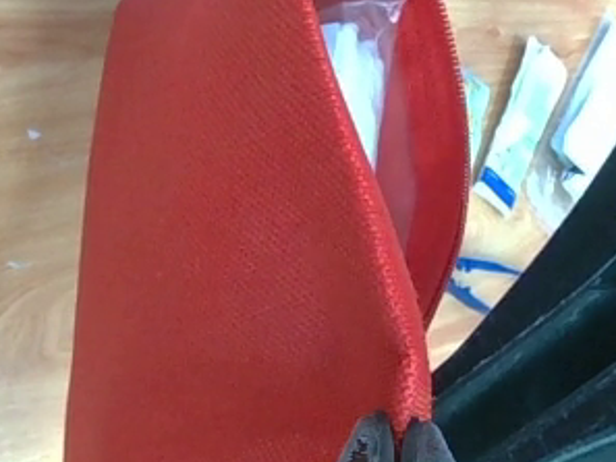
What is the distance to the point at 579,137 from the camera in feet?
1.53

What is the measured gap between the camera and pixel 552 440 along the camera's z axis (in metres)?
0.15

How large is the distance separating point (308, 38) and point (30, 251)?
16.0cm

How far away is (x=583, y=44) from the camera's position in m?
0.49

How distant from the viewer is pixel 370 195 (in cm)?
15.2

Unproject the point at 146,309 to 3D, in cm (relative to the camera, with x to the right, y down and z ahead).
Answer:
(-3.2, 1.6, 18.4)

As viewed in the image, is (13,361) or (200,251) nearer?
(200,251)

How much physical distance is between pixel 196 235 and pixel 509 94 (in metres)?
0.30

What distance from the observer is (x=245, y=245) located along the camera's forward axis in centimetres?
16.6

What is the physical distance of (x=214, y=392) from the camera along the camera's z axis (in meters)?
0.17

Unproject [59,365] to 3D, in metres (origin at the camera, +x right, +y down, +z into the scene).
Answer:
(-0.079, 0.044, 0.293)

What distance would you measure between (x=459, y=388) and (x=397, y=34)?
0.290ft

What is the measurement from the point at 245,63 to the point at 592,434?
9.0cm

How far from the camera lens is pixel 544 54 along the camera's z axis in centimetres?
45.3

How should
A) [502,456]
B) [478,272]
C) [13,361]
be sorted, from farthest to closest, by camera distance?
[478,272] → [13,361] → [502,456]

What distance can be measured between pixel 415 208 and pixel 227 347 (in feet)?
0.21

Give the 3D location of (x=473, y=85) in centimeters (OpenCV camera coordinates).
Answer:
(7.7, -6.6, 41.6)

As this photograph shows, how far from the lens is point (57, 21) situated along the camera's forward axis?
292mm

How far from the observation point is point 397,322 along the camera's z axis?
0.482ft

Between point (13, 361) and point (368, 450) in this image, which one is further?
point (13, 361)

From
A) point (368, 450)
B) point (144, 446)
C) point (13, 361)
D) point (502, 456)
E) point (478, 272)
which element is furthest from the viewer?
point (478, 272)

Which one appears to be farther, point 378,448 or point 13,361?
point 13,361

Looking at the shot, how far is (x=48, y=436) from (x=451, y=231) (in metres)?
0.16
